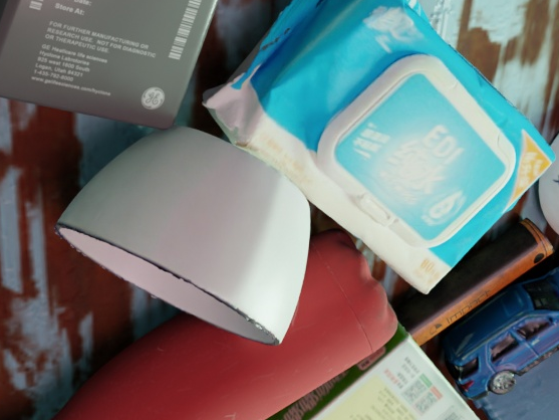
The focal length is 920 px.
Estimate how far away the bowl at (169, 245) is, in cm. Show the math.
Edges: (68, 205), (291, 323)
Real size ≈ 11.9 cm
Size in pixels = √((291 - 68)² + (323 - 205)²) = 252 px
Distance from the camera = focal length · real size / size in pixels = 920 · 11.9 / 252 = 43.4 cm
